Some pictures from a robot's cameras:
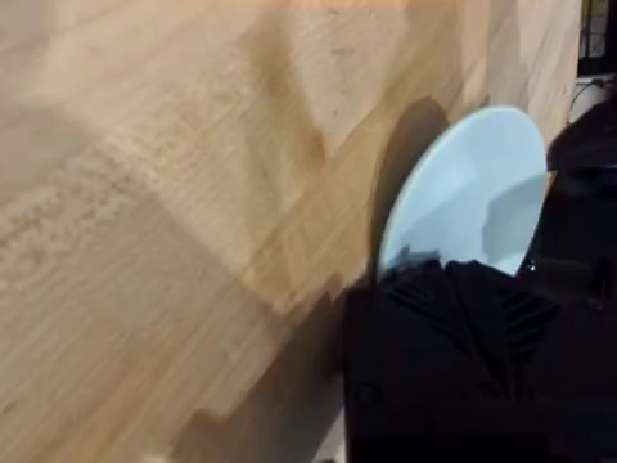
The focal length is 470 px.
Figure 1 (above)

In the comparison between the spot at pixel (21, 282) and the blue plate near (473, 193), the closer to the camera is the spot at pixel (21, 282).
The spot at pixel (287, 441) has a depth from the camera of 14.6 cm.
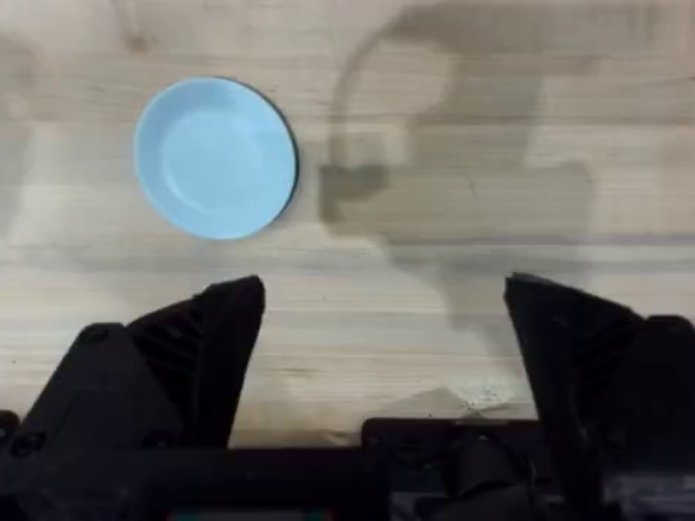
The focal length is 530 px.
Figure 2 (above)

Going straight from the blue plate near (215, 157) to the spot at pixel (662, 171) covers 32.0 cm.
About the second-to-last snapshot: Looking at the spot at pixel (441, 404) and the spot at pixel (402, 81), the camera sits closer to the spot at pixel (441, 404).
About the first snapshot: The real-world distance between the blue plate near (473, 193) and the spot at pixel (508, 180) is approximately 1.9 cm.
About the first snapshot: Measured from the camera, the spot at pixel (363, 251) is 17.9 cm away.
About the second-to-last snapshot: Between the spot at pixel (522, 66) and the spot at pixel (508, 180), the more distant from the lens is the spot at pixel (522, 66).
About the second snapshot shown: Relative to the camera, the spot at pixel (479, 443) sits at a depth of 42.5 cm.
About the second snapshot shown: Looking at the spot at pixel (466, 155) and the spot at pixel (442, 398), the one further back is the spot at pixel (442, 398).
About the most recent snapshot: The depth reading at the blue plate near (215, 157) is 38.4 cm.
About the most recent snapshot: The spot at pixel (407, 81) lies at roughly 36.0 cm from the camera.
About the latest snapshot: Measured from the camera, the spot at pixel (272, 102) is 37.2 cm away.
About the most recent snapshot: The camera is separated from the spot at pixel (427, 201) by 38.6 cm.
